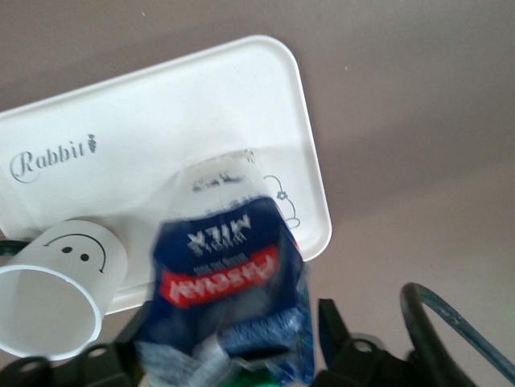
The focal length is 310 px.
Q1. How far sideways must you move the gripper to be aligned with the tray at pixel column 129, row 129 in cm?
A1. left by 10.3

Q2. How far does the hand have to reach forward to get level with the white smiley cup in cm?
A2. 11.4

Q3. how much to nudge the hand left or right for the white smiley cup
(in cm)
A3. left by 17.6

